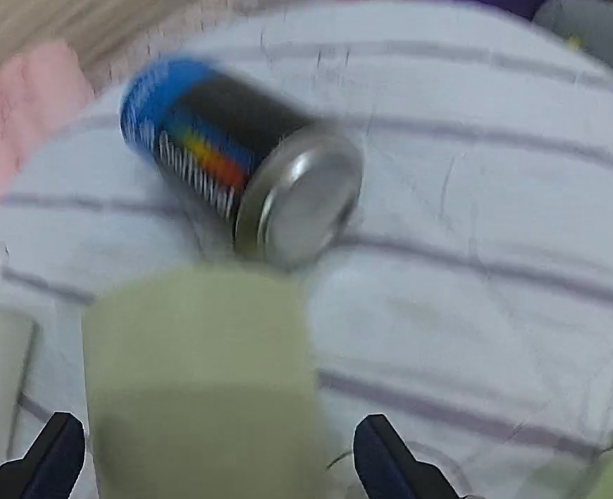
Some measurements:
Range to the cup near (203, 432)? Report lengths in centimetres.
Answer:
Its depth is about 10.7 centimetres.
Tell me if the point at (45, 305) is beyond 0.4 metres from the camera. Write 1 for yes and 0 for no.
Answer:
0
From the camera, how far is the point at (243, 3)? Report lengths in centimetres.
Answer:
113.3 centimetres, roughly.
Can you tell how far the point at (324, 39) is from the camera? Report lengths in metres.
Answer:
0.259 metres from the camera.
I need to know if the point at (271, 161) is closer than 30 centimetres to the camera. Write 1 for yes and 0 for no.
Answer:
1
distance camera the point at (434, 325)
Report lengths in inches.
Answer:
6.3 inches or so.
